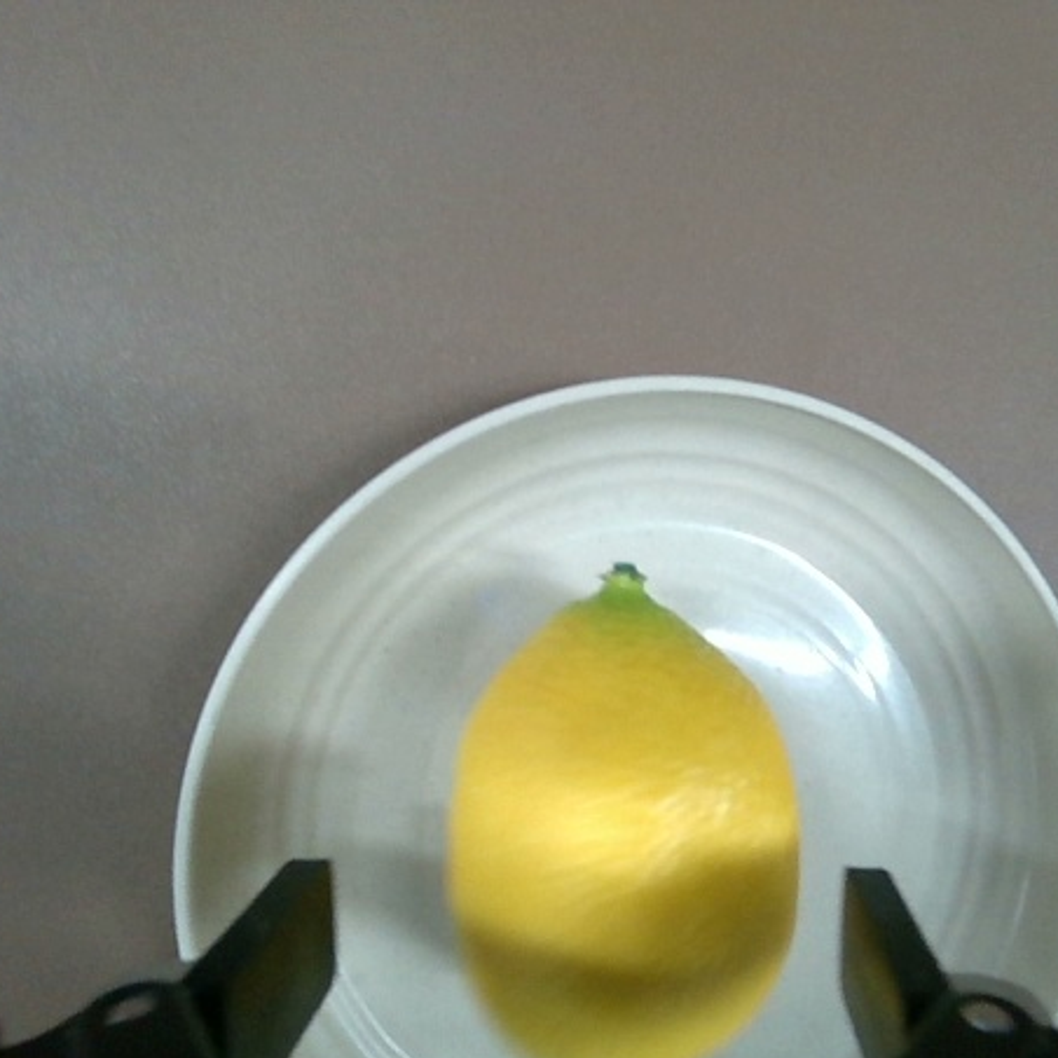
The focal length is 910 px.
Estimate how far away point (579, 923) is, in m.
0.153
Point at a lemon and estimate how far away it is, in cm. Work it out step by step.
Position in the image: (626, 820)
Endpoints: (475, 704), (766, 996)
Span in pixels = √((766 - 475)² + (996 - 704)²) = 412 px
Actual span ≈ 7.6 cm
Depth = focal length · actual span / span in pixels = 910 · 7.6 / 412 = 16.8 cm
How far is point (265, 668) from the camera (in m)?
0.177
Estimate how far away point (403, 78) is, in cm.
19.5
